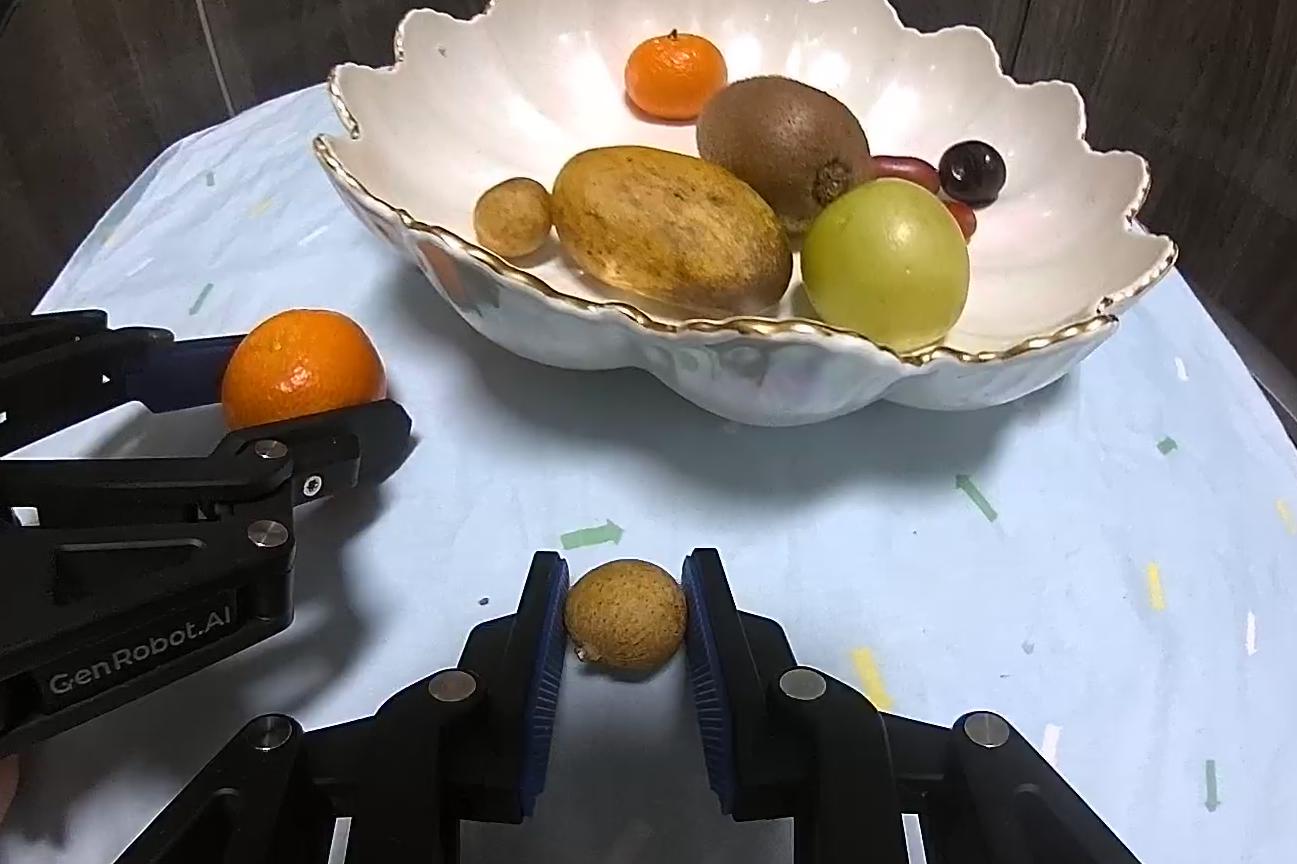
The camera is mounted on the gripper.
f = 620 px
Question: Please estimate the real-world length of the yellowish-brown lumpy fruit @ (666,225), taking its longest visible dimension. (Unit: centimetres)
Answer: 7.0 cm

Question: please estimate depth for the bowl @ (500,94)
(Unit: centimetres)
Answer: 24.0 cm

Question: Please tell me the depth of the big mandarin @ (305,361) as seen from the camera. (Unit: centimetres)
Answer: 13.1 cm

